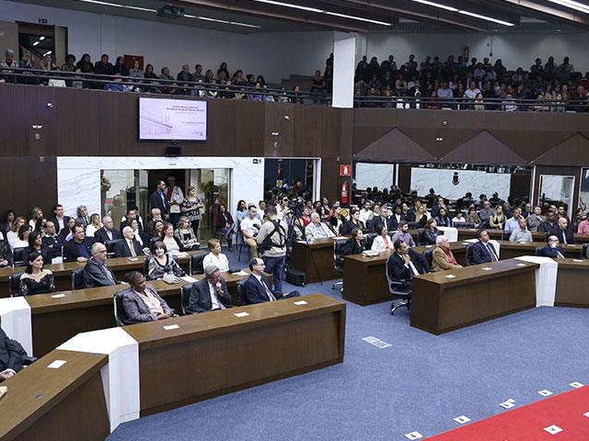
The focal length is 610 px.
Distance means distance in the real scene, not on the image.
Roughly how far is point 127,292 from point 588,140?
14.4m

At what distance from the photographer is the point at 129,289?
285 inches

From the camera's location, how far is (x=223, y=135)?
1514cm

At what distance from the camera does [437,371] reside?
7.42 metres

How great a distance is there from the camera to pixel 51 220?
1263 cm

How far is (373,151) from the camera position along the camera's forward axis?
58.4 feet

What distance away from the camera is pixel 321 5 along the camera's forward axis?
1449 centimetres

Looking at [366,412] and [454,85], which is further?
[454,85]

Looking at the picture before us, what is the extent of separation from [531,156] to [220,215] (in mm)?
8889

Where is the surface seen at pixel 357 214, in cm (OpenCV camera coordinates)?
(134, -13, 1309)

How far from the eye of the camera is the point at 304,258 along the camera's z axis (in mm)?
11804

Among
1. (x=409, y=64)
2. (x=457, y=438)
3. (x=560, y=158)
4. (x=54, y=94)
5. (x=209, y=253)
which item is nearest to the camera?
(x=457, y=438)

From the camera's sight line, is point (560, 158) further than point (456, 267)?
Yes

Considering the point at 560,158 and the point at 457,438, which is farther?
the point at 560,158

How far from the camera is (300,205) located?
16.1 meters

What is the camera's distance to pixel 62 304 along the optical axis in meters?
6.87

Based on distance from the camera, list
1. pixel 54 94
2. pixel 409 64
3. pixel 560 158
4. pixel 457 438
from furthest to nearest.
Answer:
pixel 409 64 > pixel 560 158 > pixel 54 94 > pixel 457 438

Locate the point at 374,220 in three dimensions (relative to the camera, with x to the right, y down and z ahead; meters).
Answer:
(1.73, -0.01, 13.34)

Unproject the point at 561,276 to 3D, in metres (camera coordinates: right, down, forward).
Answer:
(4.61, 0.96, 10.64)

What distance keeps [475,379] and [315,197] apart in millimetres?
10744

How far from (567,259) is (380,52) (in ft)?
45.3

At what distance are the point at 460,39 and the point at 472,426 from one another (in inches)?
746

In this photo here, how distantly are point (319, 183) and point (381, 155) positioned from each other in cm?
200
